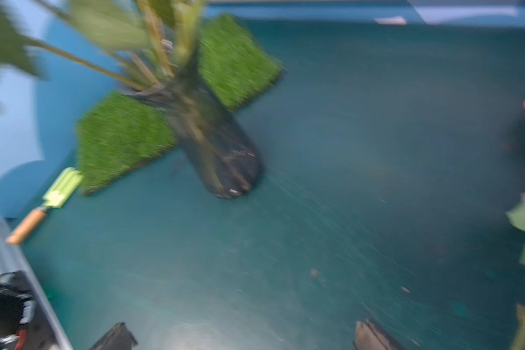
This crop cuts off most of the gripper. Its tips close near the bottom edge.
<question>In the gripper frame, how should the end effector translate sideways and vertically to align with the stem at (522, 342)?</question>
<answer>0.256 m right, 0.118 m down</answer>
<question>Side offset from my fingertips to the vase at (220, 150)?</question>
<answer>0.026 m left</answer>
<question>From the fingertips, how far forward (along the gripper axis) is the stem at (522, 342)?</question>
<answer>0.088 m</answer>
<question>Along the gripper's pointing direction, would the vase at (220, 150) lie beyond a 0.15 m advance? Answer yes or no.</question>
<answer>yes</answer>
